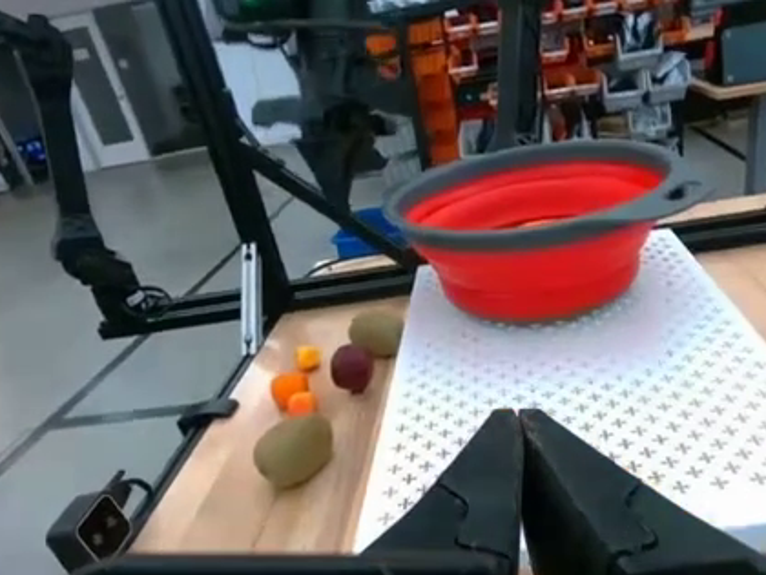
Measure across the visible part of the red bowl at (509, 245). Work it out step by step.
True size ≈ 16.2 cm
Edge pixels: (424, 257), (701, 198)
Size in the image = √((701 - 424)² + (257 - 198)²) = 283 px
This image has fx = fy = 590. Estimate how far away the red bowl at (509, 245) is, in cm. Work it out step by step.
Distance = focal length · true size / size in the image = 590 · 16.2 / 283 = 33.8 cm
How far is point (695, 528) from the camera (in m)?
0.06
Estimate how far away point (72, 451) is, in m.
2.35
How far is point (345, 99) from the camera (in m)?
0.54
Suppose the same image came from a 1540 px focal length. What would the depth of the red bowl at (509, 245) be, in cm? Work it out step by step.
Distance = focal length · true size / size in the image = 1540 · 16.2 / 283 = 88.2 cm
